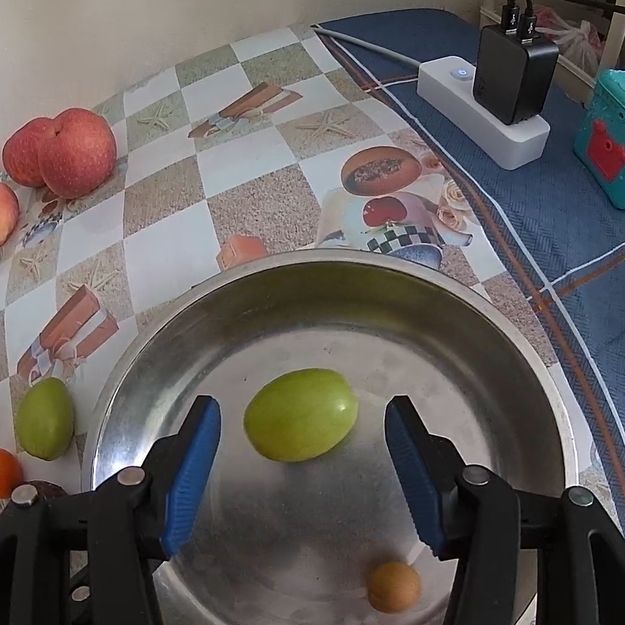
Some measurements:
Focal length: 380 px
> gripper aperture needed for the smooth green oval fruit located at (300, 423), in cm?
4.9 cm
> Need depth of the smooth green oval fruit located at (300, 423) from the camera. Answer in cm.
14.7 cm
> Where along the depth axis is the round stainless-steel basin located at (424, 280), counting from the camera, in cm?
16.4 cm
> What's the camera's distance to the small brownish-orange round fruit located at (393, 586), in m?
0.122 m
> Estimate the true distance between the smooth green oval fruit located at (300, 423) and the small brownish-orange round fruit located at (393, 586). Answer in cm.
8.4 cm
